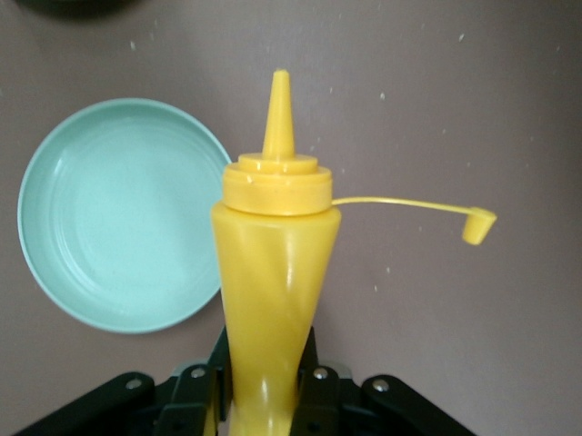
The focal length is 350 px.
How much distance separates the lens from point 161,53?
322 millimetres

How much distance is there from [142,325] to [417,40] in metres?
0.35

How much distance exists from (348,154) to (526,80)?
0.17 metres

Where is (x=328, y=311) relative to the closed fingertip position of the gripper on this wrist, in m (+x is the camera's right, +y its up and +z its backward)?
(0.043, -0.022, -0.152)

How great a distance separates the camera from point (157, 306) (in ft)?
1.02

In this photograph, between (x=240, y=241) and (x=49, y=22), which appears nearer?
(x=240, y=241)

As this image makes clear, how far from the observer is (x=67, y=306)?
0.982 feet

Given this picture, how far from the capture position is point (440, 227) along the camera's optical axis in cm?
31.2

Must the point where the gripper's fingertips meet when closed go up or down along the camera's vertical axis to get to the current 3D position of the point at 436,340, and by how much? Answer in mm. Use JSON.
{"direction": "down", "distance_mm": 48}

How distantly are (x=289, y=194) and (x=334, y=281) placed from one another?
0.727ft

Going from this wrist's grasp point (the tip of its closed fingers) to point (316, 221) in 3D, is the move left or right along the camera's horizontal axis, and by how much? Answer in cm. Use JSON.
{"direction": "right", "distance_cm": 1.8}

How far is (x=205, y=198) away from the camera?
0.31m

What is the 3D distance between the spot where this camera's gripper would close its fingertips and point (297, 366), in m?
0.04

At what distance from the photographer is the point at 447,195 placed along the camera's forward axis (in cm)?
31.2

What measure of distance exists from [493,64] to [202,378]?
344mm

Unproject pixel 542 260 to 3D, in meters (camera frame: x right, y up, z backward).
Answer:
(0.220, -0.036, -0.308)

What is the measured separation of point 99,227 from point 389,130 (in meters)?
0.28

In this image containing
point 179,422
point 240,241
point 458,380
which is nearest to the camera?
point 179,422

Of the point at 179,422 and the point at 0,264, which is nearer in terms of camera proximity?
the point at 179,422

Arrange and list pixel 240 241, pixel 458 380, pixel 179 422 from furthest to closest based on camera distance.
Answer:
pixel 458 380
pixel 240 241
pixel 179 422

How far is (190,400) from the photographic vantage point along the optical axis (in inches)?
3.97

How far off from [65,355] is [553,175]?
0.47 meters

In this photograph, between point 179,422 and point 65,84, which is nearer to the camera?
point 179,422

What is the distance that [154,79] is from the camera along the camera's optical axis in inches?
12.69

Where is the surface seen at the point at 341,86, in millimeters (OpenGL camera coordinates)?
(43, 120, -316)

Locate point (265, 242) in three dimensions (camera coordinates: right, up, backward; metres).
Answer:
(-0.008, -0.007, -0.107)

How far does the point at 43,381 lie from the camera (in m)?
0.33
